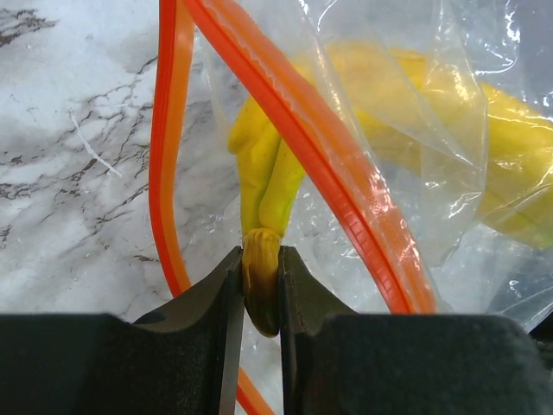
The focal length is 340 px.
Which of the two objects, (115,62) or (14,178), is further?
(115,62)

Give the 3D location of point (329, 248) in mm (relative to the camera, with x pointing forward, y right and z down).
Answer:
(262, 38, 28)

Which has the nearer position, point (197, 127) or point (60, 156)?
point (60, 156)

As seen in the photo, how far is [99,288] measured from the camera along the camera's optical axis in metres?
0.177

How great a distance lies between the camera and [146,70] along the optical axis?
0.203 m

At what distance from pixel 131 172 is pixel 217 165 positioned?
53 millimetres

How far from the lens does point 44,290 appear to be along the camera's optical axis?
0.539ft

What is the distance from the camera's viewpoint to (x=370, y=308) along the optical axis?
276mm

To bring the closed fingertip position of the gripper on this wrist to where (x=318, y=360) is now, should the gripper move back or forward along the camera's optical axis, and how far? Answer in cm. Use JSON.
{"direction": "back", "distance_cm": 11.1}

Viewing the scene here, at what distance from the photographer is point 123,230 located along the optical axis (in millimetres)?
187

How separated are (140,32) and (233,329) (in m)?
0.195

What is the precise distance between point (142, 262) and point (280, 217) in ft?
0.330

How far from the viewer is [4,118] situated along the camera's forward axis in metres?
0.164

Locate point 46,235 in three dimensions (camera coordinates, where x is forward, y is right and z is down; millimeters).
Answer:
(167, -117, 12)

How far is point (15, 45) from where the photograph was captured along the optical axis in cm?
17.0

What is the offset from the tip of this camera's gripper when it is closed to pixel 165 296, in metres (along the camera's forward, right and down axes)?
(0.045, -0.058, 0.030)

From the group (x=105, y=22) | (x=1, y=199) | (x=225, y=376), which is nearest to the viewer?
(x=225, y=376)

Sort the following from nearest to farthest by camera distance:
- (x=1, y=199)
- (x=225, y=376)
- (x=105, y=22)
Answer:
(x=225, y=376), (x=1, y=199), (x=105, y=22)

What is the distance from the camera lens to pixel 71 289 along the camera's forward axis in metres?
0.170

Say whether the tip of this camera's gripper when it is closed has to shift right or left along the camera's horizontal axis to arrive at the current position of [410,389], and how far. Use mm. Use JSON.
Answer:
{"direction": "right", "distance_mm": 19}

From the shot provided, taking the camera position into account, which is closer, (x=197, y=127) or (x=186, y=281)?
(x=186, y=281)

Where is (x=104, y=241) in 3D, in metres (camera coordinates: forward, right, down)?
(0.181, -0.094, 0.016)

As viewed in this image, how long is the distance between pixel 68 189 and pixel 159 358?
0.164 meters

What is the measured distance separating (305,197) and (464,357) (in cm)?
22.4

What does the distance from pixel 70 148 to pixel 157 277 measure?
8.4 centimetres

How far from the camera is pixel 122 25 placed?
199mm

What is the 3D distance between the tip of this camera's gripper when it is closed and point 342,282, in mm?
134
